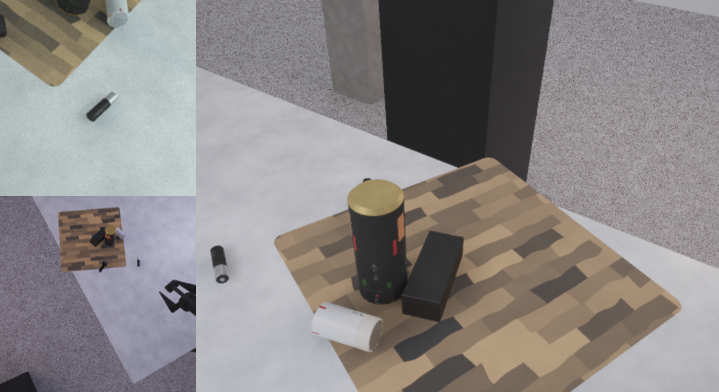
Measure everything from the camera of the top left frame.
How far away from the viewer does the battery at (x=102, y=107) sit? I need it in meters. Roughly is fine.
0.37m
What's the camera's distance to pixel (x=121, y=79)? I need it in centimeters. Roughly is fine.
42cm
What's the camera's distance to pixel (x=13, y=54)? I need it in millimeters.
393mm
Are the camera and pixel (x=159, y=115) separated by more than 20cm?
yes
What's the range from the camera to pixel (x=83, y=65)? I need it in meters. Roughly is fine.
0.42m
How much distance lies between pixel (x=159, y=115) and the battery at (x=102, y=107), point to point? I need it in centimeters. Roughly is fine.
9cm
